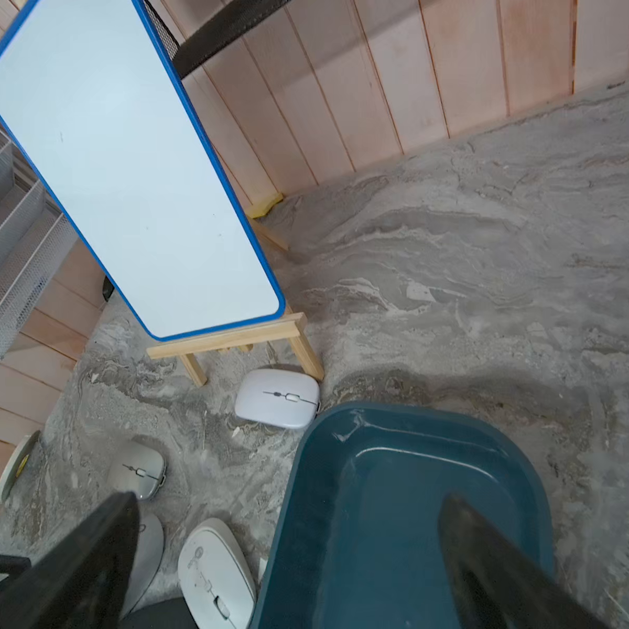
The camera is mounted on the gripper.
Relative to the gripper's fingertips, the oval white mouse located at 215,577 is positioned 6.7 centimetres to the left, 25.9 centimetres down and 12.2 centimetres forward.
The distance separating the wooden easel located at 288,326 from the fingertips is 24.7 centimetres.
